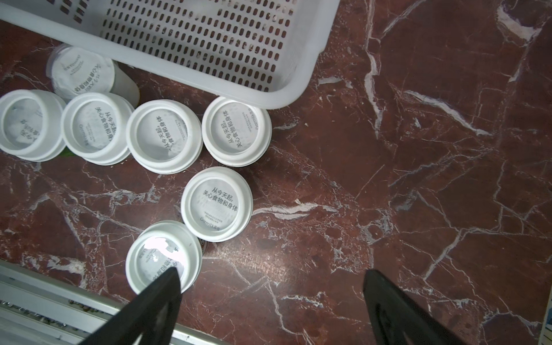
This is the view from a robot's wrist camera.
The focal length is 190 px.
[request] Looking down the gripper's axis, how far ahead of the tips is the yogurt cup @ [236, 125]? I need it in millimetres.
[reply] Approx. 140 millimetres.
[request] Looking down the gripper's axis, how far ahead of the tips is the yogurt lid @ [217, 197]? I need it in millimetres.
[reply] Approx. 105 millimetres.
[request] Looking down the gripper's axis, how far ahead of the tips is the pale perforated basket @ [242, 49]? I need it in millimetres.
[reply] Approx. 249 millimetres.
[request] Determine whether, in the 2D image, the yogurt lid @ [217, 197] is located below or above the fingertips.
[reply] Above.
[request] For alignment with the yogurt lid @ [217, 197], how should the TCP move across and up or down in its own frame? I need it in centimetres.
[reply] Left 5.7 centimetres, down 2.6 centimetres.
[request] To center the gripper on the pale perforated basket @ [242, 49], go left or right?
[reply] Left.
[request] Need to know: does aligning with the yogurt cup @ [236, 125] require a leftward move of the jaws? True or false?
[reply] True.
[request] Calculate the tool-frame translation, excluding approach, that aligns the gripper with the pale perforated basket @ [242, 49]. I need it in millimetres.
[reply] Left 43 millimetres, up 107 millimetres.
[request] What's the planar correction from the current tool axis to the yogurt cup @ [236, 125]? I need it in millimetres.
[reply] Left 38 millimetres, up 35 millimetres.
